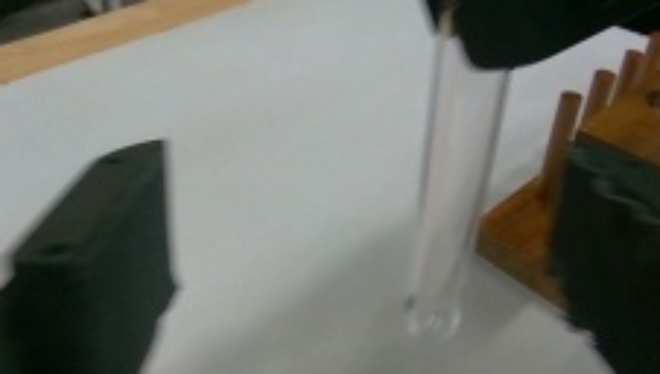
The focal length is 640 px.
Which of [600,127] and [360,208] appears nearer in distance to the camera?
[600,127]

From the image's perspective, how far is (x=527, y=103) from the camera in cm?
41.9

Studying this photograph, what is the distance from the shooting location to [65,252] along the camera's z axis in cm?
7.1

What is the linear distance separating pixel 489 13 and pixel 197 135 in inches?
11.30

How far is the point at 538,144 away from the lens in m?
0.384

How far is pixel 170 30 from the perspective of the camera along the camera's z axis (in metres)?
0.478

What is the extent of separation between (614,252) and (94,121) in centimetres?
34.9

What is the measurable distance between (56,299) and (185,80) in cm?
36.6

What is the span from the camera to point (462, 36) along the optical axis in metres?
0.108

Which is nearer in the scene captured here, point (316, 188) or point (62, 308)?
point (62, 308)

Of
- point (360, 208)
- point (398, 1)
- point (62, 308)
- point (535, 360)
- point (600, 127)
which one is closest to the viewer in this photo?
point (62, 308)

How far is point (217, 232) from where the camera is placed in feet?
1.015

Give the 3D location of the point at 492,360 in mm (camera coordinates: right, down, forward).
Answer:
(65, 70, 261)

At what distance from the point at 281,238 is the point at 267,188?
0.039 meters

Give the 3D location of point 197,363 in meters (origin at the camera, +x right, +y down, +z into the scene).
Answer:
(-0.053, 0.070, 0.251)

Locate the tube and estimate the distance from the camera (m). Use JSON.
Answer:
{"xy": [457, 176], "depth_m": 0.134}

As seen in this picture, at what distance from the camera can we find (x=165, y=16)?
54.1 cm

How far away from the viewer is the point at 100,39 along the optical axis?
50.2 centimetres
